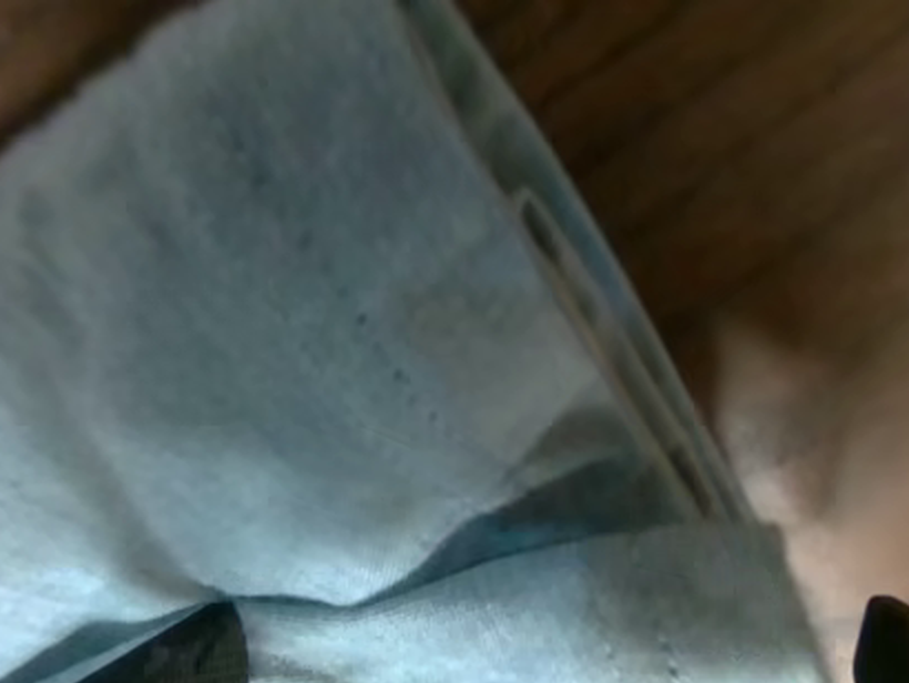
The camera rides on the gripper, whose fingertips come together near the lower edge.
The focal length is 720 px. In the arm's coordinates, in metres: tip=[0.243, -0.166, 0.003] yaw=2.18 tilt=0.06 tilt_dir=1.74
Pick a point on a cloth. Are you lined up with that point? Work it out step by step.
Cloth: pixel (258, 369)
Spot straight below the gripper: (541, 608)
Gap right in the image ≈ -0.034 m
Gap up in the image ≈ 0.037 m
Image right, in the arm's axes = (cos(yaw), sin(yaw)) = (cos(2.18), sin(2.18)) = (-0.572, 0.820)
Image up, in the arm's axes = (-sin(yaw), cos(yaw)) = (-0.820, -0.572)
Move = gap right × image right + gap up × image up = -0.034 × (-0.572, 0.820) + 0.037 × (-0.820, -0.572) = (-0.011, -0.049) m
Target = tip + move = (0.243, -0.166) + (-0.011, -0.049) = (0.232, -0.215) m
Length of the move = √((-0.011)² + (-0.049)²) = 0.050 m
Lined up (within 0.02 m)? 0.050 ≥ 0.02, so no
